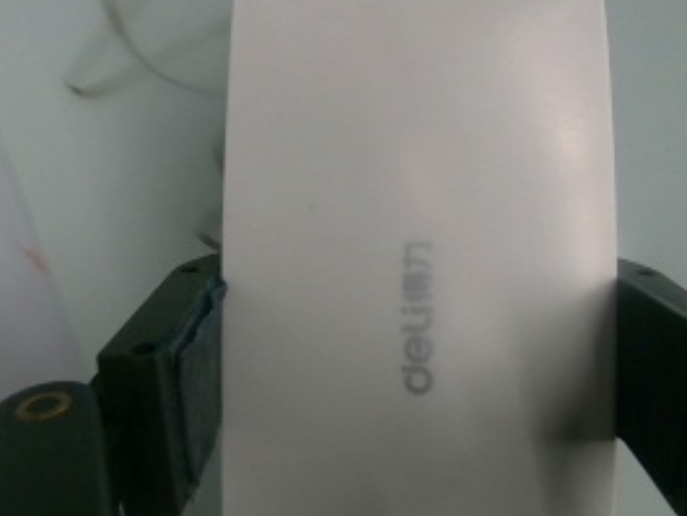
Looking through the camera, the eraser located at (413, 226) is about 0.085 m away.
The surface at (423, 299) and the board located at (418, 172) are 0.019 m apart.
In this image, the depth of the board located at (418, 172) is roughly 0.086 m.
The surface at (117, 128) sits 0.126 m from the camera.
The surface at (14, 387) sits 0.111 m from the camera.
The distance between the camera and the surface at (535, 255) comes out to 0.084 m.
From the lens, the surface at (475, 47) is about 0.086 m away.
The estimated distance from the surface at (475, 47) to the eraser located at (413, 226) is 0.029 m.
